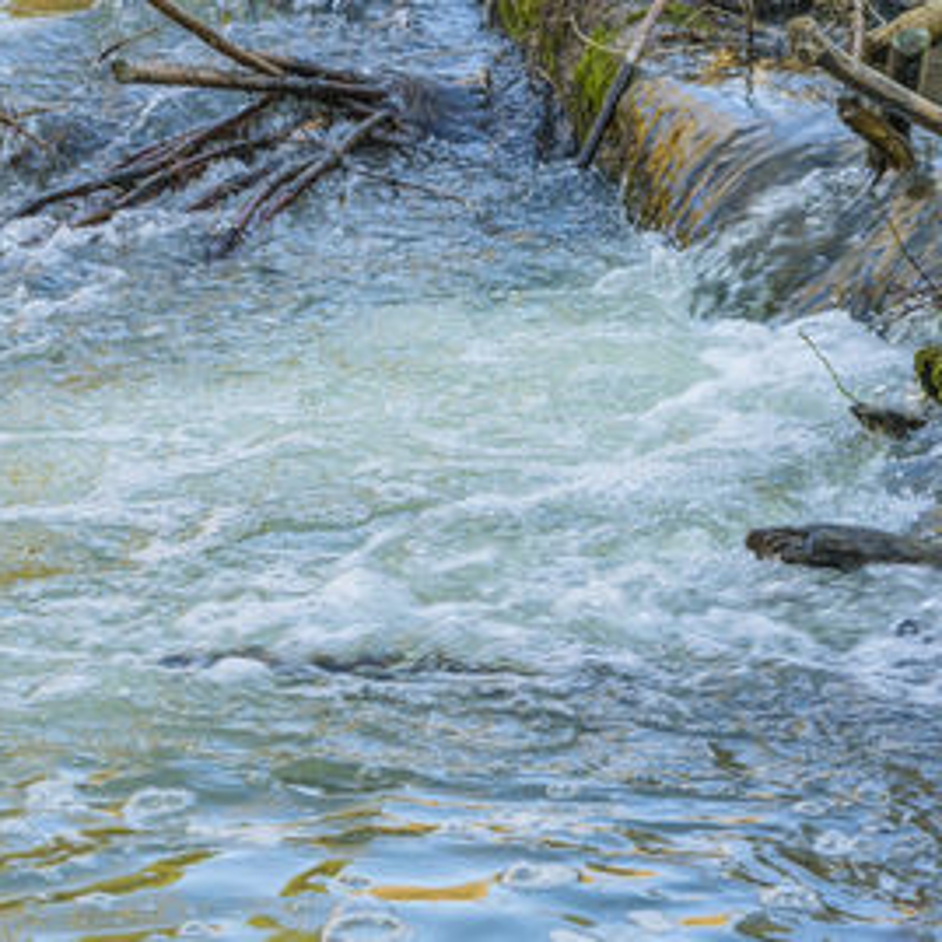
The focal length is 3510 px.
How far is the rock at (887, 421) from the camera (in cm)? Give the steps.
Edges: (849, 410), (924, 427)
Actual size ≈ 24.4 cm
Size in pixels = √((924 - 849)² + (427 - 410)²) = 77 px
Distance from the camera = focal length × actual size / size in pixels = 3510 × 24.4 / 77 = 1112.3 cm
